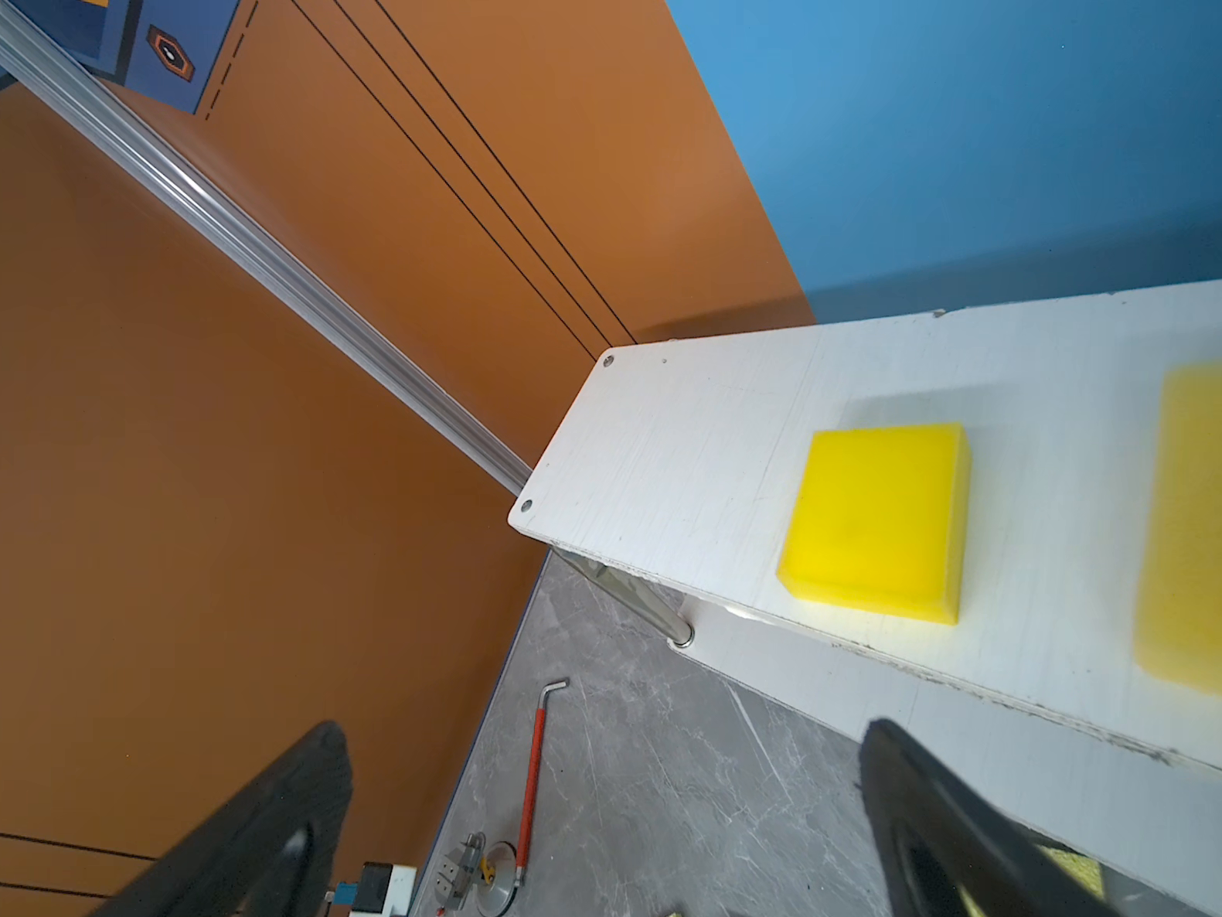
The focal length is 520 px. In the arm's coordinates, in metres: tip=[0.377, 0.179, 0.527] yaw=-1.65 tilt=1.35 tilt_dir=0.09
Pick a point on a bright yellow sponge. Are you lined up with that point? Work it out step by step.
Bright yellow sponge: pixel (875, 543)
Going straight down, the gripper lands at: (881, 903)
Error right in the picture ≈ 0.047 m
Error up in the picture ≈ 0.112 m
Picture right, in the arm's axes = (cos(yaw), sin(yaw)) = (cos(-1.65), sin(-1.65)) = (-0.079, -0.997)
Picture up, in the arm's axes = (-sin(yaw), cos(yaw)) = (0.997, -0.079)
Move = error right × picture right + error up × picture up = 0.047 × (-0.079, -0.997) + 0.112 × (0.997, -0.079) = (0.108, -0.056) m
New position = tip + move = (0.377, 0.179) + (0.108, -0.056) = (0.485, 0.123) m
Distance to move = √(0.108² + (-0.056)²) = 0.122 m
Lined up (within 0.02 m)? 0.122 ≥ 0.02, so no
